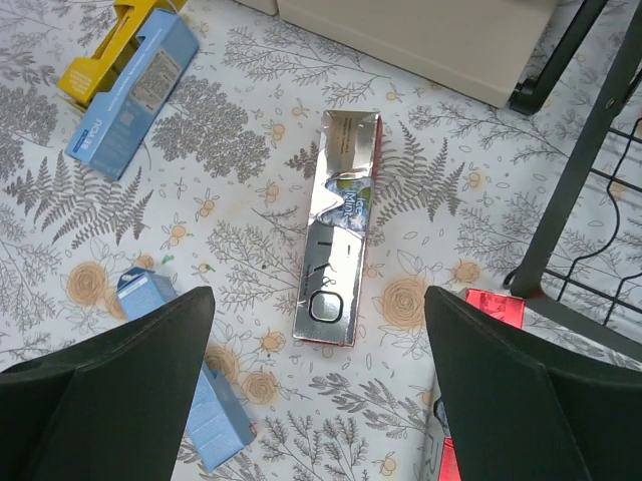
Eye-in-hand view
If the light blue carton at pixel (116, 120) were pushed directly toward the centre of the photo, which way would it move in the image, left or right?

right

After turning this image 90 degrees to the right, is the light blue carton at pixel (116, 120) in the top or bottom half?

top

